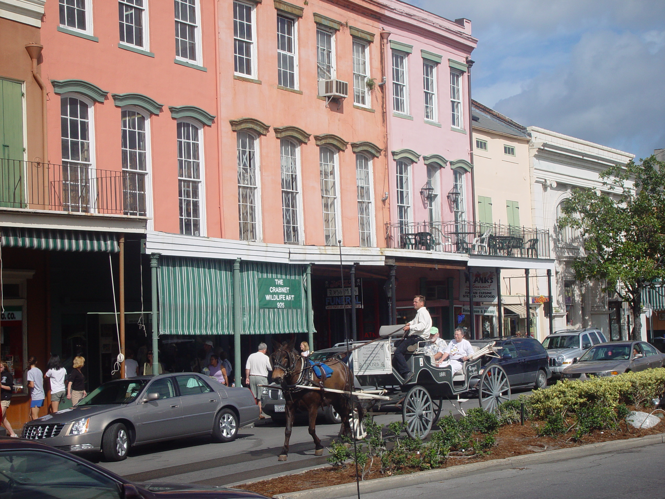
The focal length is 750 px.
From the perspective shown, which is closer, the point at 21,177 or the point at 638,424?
the point at 638,424

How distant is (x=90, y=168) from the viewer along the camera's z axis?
17125mm

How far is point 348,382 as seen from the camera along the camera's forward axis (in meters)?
12.3

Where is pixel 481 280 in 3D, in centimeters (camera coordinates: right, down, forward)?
(553, 115, 2777)

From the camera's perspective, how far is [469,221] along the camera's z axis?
2742 cm

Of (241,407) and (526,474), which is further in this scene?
(241,407)

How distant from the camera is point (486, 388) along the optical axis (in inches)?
563

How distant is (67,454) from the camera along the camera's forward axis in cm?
476

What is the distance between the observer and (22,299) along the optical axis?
16406 mm

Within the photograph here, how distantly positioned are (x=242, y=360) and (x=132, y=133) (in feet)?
24.3

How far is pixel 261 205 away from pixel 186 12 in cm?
553

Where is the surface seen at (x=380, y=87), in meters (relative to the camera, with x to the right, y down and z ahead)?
(1.62, -5.48, 25.23)

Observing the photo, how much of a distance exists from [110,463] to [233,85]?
11.5m

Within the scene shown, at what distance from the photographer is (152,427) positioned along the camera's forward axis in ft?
43.2

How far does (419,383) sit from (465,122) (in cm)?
1831

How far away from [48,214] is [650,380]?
11.9m

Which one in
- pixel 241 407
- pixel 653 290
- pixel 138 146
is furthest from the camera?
pixel 653 290

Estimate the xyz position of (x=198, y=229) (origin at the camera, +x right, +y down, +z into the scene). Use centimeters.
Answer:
(-351, -54, 1966)

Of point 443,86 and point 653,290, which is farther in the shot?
point 653,290

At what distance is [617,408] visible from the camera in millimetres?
12594

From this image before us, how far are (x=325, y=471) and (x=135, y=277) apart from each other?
33.1 ft

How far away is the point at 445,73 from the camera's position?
28.0m

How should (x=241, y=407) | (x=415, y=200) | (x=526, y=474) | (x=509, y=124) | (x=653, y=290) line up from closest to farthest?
(x=526, y=474), (x=241, y=407), (x=415, y=200), (x=509, y=124), (x=653, y=290)
